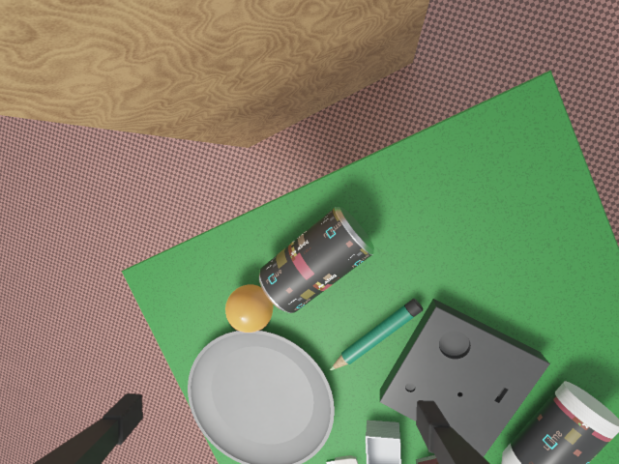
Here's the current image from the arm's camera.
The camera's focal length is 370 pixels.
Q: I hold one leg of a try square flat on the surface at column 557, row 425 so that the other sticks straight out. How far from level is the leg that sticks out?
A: approx. 36°
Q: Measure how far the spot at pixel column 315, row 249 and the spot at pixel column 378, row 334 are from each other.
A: approx. 14cm
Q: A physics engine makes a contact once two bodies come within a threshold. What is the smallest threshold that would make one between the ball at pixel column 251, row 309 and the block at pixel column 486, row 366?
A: approx. 16cm
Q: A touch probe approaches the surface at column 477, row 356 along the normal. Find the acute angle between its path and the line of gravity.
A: approx. 0°
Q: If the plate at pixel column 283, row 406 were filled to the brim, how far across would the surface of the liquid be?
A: approx. 19cm
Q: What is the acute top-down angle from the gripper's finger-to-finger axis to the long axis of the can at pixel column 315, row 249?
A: approx. 41°
